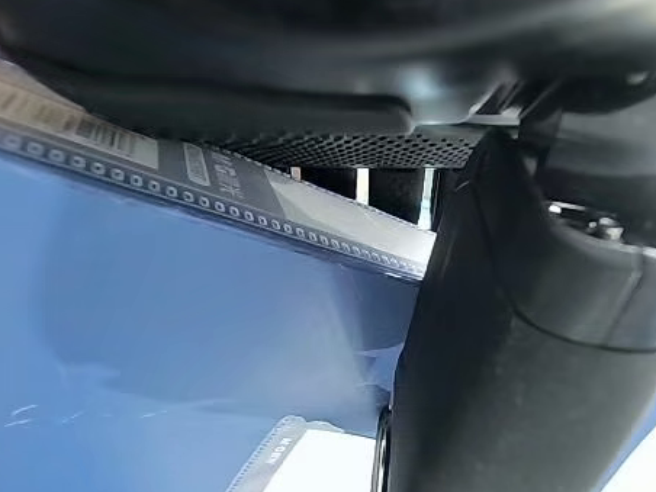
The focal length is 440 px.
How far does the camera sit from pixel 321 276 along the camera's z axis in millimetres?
81

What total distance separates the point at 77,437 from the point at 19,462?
0.062 ft

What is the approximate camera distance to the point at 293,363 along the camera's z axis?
89mm

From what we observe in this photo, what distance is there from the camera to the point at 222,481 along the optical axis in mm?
101

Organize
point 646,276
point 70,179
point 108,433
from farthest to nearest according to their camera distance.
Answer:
point 108,433 > point 70,179 > point 646,276

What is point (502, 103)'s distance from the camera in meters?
0.058

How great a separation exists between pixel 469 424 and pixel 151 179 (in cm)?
6.2

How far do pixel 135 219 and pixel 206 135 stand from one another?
0.018 meters

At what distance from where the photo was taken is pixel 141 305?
8.1cm

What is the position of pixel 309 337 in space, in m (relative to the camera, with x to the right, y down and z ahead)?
(-0.003, 0.018, 0.087)

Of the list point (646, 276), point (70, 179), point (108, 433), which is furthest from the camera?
point (108, 433)

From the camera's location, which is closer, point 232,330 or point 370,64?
point 370,64

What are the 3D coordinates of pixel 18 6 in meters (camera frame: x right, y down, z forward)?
(-0.039, -0.030, 0.060)

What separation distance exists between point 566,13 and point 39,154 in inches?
2.82

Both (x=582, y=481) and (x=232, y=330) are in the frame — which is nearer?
(x=582, y=481)

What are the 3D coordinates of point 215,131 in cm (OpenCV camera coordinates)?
(-1.8, -1.9, 7.4)

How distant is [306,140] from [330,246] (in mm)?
21

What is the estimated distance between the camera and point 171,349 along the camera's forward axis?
0.086m

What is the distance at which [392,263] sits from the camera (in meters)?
0.084

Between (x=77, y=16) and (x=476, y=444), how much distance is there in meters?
0.078

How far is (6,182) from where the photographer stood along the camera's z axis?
6.7 cm

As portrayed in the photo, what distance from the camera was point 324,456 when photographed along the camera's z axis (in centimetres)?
10.0
